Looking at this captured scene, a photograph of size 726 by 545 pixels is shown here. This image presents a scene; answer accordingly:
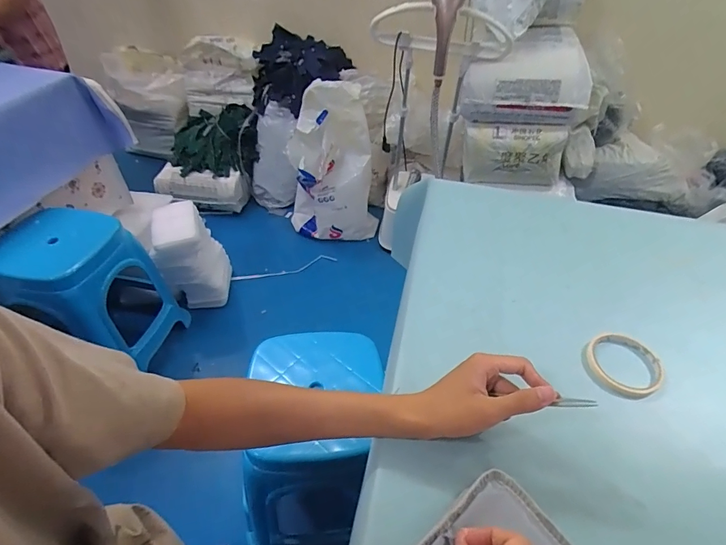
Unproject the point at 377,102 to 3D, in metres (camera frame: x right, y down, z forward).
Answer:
(0.063, -0.738, 1.769)

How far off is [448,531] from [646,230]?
2.080 feet

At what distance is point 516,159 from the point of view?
143.4 cm

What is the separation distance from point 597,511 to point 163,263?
126.3 centimetres

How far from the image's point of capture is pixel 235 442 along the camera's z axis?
0.42m

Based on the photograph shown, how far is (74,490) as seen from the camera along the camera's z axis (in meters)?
0.33

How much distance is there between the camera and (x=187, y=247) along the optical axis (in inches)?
49.74

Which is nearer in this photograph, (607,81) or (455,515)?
(455,515)

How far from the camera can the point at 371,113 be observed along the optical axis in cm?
177.7

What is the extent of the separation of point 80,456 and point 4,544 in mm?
62

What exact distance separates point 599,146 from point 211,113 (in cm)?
174.7

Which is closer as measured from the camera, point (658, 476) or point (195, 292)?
point (658, 476)

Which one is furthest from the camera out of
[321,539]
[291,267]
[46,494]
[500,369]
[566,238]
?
[291,267]

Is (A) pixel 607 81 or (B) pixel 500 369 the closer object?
(B) pixel 500 369

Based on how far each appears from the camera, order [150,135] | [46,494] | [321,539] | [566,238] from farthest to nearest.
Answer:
[150,135] → [321,539] → [566,238] → [46,494]

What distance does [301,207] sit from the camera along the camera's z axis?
6.039 ft

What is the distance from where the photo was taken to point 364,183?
169.1 cm

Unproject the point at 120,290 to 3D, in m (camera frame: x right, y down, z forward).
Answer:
(-0.862, 0.065, 1.443)

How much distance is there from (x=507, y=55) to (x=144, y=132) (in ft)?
5.91

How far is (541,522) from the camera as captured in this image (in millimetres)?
351

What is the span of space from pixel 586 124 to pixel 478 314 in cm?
123.5

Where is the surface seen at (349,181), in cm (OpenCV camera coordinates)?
(-5.5, -37.7, 168.5)

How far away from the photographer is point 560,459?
435mm
